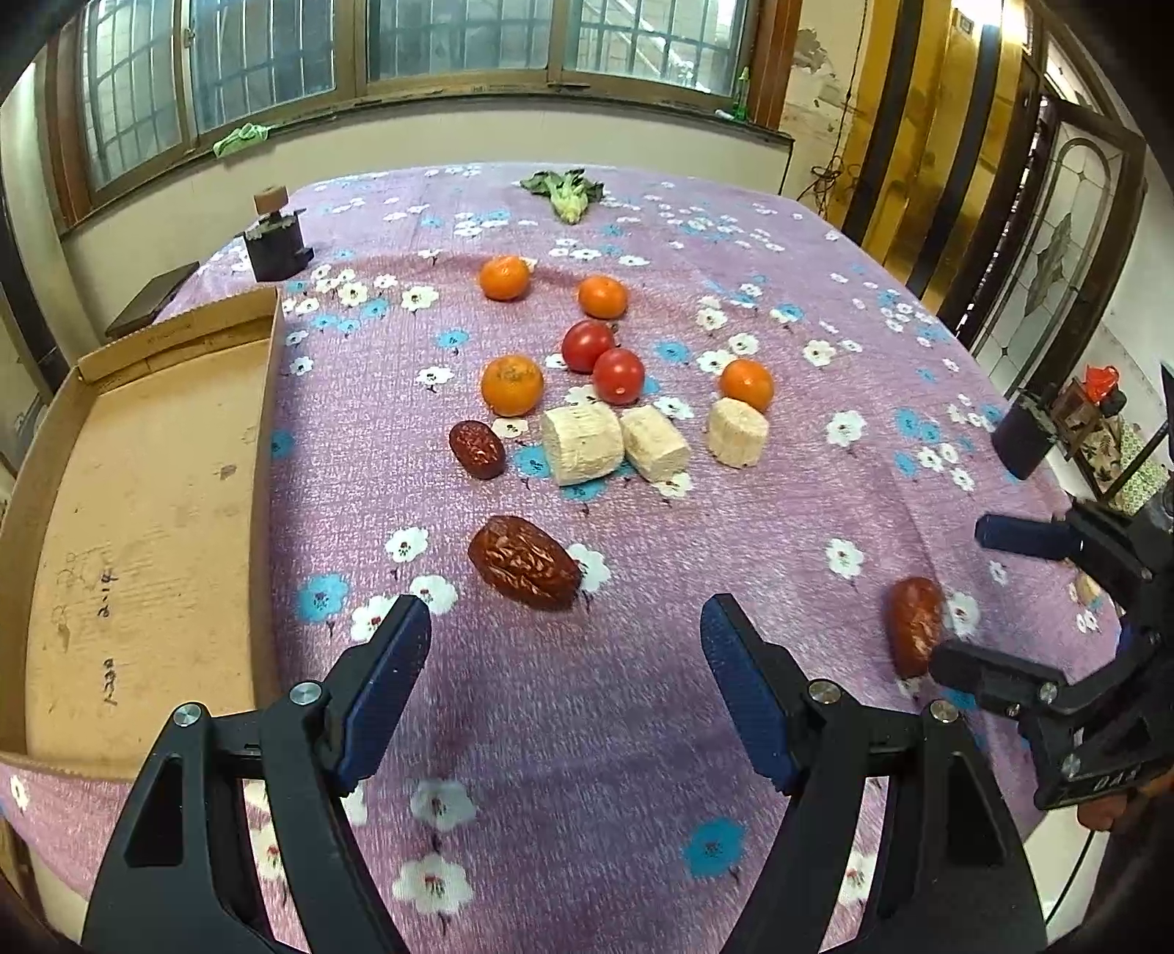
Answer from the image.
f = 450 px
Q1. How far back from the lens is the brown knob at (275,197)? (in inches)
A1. 11.5

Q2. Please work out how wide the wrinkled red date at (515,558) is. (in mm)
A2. 28

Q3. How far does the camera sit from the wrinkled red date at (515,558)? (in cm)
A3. 16.1

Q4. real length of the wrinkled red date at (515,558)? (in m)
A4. 0.043

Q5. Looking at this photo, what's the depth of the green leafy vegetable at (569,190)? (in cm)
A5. 45.0

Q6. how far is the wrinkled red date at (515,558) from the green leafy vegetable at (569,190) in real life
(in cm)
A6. 46.8

